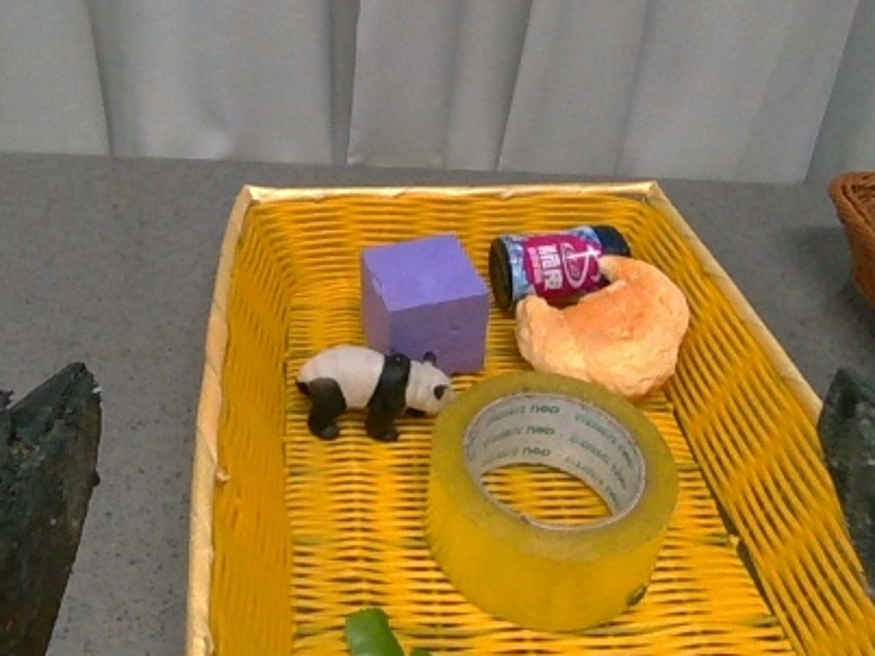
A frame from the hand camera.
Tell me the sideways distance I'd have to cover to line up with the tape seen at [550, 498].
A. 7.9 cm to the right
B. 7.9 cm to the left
A. 7.9 cm to the right
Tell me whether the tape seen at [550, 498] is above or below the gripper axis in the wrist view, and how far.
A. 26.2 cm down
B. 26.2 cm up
A. 26.2 cm down
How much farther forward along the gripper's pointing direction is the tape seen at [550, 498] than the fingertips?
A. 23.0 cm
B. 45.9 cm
A. 23.0 cm
